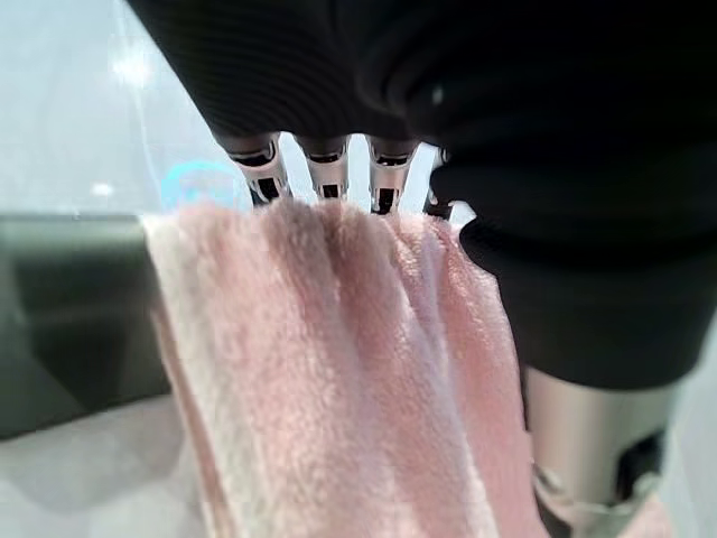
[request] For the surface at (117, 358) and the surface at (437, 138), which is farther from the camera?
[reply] the surface at (117, 358)
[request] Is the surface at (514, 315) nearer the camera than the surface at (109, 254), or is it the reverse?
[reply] the surface at (514, 315)
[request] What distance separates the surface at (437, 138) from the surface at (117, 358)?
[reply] about 153 mm
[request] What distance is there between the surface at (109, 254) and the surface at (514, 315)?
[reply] about 162 mm
